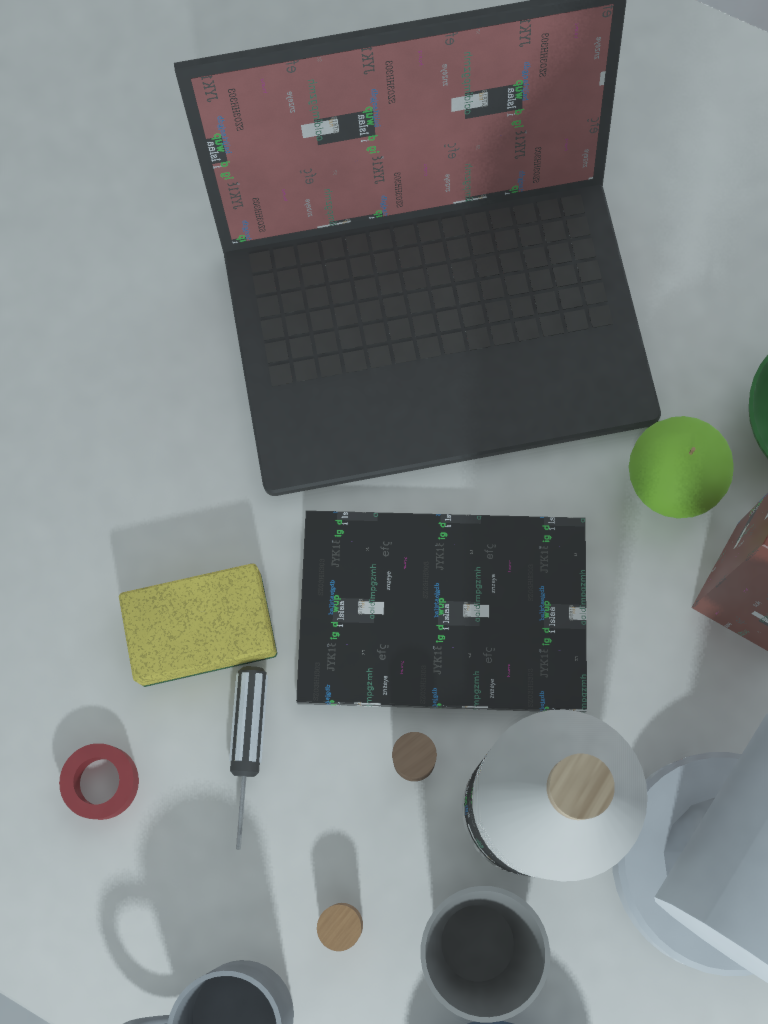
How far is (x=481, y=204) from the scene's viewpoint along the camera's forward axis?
3.294 feet

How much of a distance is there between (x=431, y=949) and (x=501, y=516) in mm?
306

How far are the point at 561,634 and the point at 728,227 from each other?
35.5 centimetres

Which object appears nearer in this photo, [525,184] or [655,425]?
[655,425]

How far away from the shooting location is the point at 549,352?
972 mm

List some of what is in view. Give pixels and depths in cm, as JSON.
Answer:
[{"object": "cup", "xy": [485, 954], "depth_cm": 87.0}]

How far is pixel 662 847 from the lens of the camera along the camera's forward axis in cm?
85.6

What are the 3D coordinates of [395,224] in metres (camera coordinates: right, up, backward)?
(0.009, 0.224, -1.003)

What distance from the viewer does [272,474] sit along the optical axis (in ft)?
3.124

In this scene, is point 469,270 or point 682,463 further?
point 469,270

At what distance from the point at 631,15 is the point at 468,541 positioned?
0.471 m

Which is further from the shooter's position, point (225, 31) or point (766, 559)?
point (225, 31)

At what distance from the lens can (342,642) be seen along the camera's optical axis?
0.918 m

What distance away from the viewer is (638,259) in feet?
3.293

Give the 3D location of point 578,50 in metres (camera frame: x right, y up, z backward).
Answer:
(0.133, 0.317, -0.883)

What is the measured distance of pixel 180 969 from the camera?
0.875 m

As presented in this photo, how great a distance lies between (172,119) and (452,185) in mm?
243

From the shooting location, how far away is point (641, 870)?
0.852 meters
